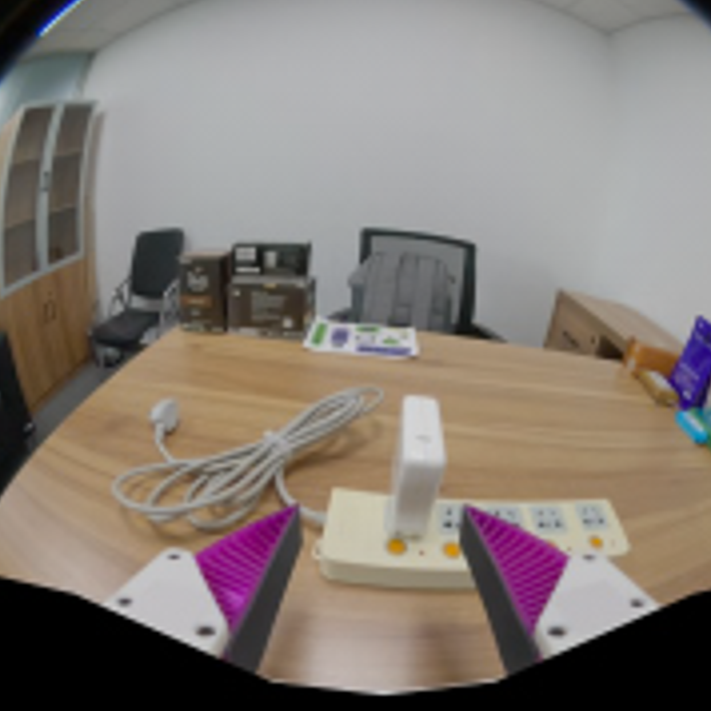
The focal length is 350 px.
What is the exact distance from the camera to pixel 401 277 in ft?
3.455

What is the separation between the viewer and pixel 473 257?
3.784ft

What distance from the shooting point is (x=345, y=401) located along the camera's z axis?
373mm

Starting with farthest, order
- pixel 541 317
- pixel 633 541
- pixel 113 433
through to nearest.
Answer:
pixel 541 317 > pixel 113 433 > pixel 633 541

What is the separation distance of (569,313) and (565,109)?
113.9 cm

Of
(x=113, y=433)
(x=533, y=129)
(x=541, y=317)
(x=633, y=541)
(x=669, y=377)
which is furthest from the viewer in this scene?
(x=541, y=317)

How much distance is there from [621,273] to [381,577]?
1831 millimetres

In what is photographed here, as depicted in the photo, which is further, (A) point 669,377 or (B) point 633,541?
(A) point 669,377

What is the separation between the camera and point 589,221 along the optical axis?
143.9 cm

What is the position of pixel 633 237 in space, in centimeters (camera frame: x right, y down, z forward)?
(133.7, -61.6, 122.8)

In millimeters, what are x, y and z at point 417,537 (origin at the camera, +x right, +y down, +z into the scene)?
(43, 131, 227)

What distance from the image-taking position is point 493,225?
1.527 meters

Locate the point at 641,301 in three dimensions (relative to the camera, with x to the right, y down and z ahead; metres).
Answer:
(1.318, -0.283, 1.207)

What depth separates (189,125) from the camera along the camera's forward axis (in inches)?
54.83

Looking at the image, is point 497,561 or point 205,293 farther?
point 205,293

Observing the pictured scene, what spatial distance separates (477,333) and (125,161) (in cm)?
215.4

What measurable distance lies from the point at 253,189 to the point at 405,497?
67.56 inches

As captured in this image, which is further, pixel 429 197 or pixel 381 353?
pixel 429 197

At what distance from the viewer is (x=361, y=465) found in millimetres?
343

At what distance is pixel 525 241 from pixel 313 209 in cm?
105.0

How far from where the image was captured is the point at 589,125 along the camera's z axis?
1199mm

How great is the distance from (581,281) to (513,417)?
1.598 m

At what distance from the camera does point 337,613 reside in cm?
19.6
